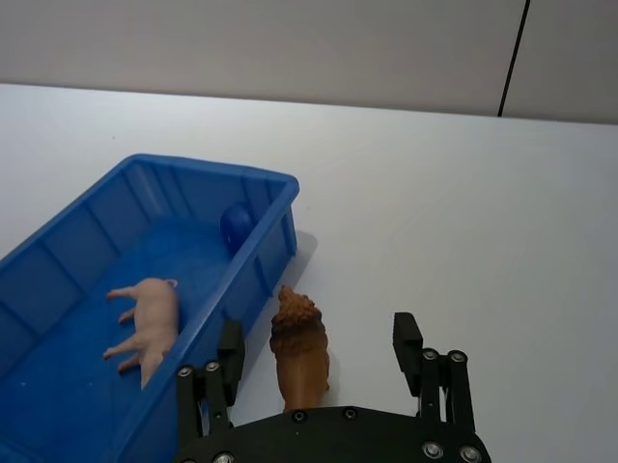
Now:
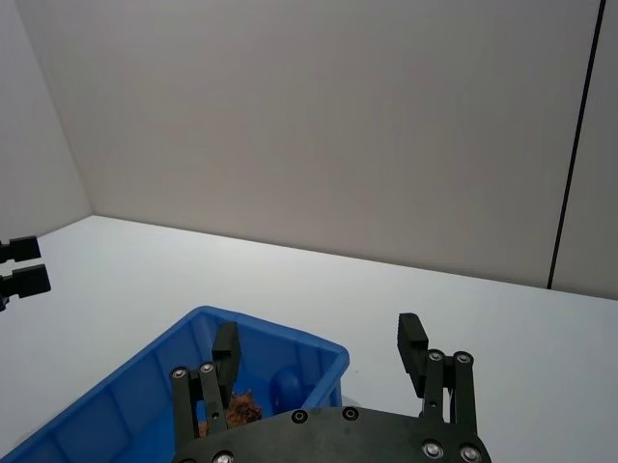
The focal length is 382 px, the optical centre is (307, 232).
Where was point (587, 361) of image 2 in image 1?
[528, 177]
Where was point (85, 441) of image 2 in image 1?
[28, 293]
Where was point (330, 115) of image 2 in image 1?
out of view
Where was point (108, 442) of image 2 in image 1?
[56, 294]
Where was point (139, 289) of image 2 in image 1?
[66, 156]
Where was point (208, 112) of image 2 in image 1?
out of view
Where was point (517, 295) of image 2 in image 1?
[467, 126]
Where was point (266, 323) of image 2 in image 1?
[208, 162]
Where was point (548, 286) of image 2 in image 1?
[499, 114]
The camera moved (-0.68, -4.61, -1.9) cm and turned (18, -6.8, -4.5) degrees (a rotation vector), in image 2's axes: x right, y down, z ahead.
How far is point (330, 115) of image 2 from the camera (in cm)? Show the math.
Same point in image 1: out of view, so can't triangulate
Depth ≈ 53.1 cm
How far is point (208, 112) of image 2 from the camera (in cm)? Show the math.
Same point in image 1: out of view, so can't triangulate
Depth ≈ 63.2 cm
